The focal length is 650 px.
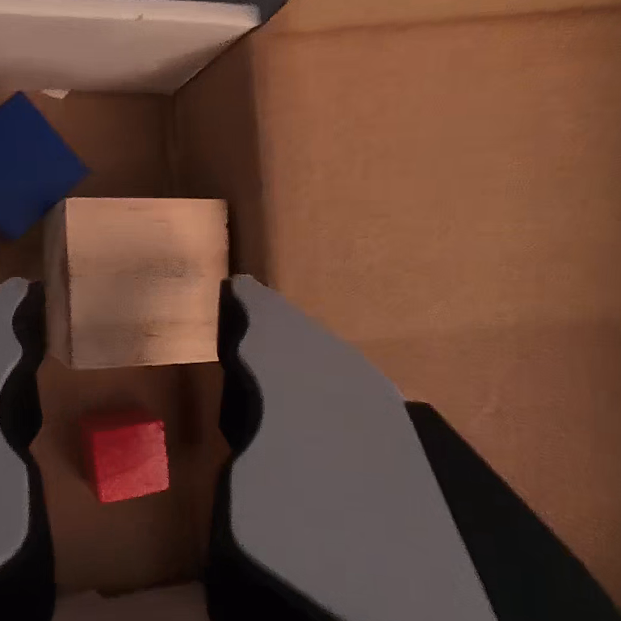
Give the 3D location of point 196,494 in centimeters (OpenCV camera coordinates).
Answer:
(-3.6, 5.5, 19.2)

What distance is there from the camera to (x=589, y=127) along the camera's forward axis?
0.513 feet

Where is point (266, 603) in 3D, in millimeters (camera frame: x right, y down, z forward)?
(-5, 31, 70)

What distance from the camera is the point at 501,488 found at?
8.9 cm

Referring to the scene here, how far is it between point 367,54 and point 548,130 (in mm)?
41

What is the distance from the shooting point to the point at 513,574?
78 mm

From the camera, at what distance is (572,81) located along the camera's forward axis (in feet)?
0.509

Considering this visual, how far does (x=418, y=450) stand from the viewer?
93 millimetres

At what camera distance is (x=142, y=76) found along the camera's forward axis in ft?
0.542

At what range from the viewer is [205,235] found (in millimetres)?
152

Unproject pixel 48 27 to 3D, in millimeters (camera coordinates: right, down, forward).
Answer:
(-53, -57, 123)

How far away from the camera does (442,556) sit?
7.8 centimetres

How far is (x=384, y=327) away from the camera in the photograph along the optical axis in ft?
0.497
